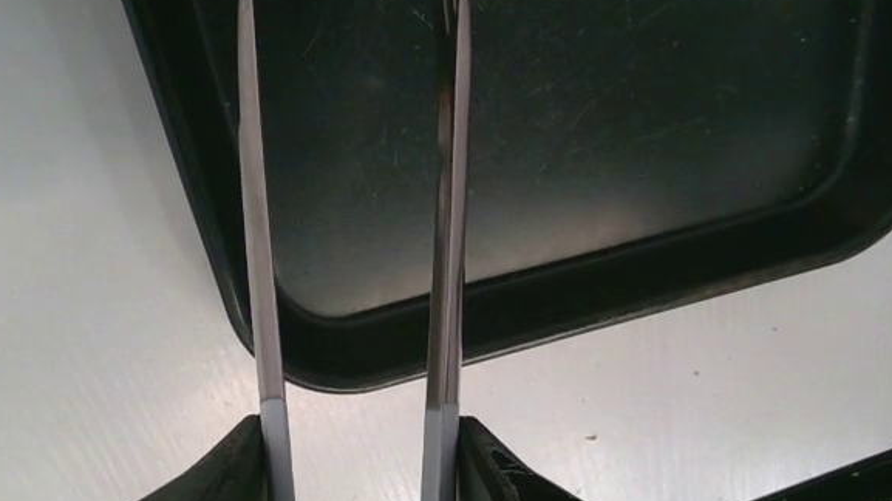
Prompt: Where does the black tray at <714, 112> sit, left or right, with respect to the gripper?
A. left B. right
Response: B

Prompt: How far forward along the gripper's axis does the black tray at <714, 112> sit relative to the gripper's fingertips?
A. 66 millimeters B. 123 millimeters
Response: B

